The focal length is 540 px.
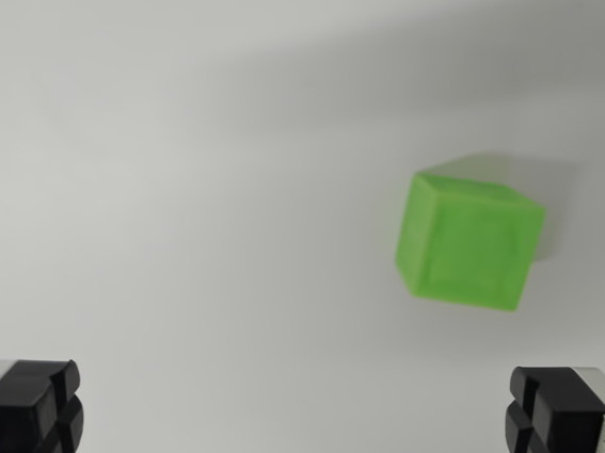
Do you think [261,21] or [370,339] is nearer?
[261,21]

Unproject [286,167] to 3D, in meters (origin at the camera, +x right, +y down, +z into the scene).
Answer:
(-0.009, -0.033, 0.305)

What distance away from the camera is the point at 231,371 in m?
0.338

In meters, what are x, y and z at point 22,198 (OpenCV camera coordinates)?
(-0.158, -0.016, 0.310)

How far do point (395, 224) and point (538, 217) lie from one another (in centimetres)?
8.0

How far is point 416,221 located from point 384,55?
0.295 ft

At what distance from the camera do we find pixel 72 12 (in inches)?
11.21

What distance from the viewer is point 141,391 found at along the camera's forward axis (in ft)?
1.122

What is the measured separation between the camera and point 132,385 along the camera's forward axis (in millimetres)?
341

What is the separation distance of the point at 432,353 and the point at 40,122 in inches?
10.42

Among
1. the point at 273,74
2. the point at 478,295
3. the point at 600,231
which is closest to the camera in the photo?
the point at 478,295

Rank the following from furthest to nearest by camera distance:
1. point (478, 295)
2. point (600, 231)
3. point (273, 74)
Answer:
point (600, 231) > point (273, 74) > point (478, 295)

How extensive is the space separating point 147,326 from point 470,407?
20.9 centimetres

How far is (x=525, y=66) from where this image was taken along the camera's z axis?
291mm

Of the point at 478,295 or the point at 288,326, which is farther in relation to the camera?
the point at 288,326

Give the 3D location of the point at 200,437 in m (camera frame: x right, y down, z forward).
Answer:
(-0.067, 0.137, 0.351)

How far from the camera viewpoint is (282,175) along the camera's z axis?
0.306 meters

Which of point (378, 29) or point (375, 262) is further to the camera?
point (375, 262)

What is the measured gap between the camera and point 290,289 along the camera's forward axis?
1.063ft

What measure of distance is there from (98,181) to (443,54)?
0.202 m

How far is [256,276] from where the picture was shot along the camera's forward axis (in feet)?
1.056

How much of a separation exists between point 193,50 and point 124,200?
0.092 meters

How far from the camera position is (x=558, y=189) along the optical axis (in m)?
0.308
